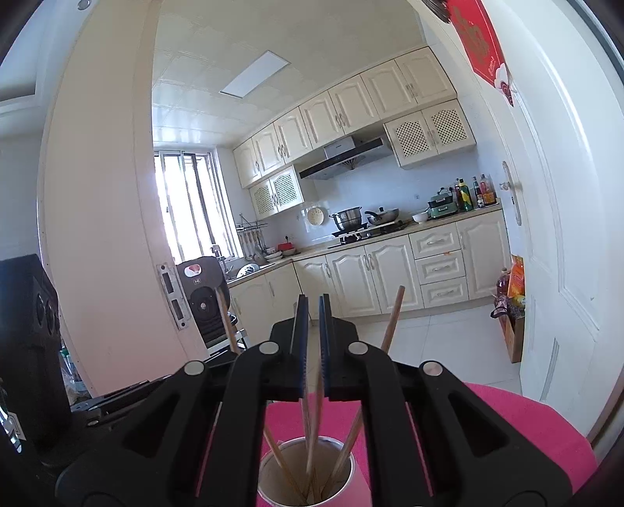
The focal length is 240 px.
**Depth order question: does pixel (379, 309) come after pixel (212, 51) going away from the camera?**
yep

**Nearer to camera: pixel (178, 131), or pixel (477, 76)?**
pixel (477, 76)

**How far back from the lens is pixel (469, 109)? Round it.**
5 ft

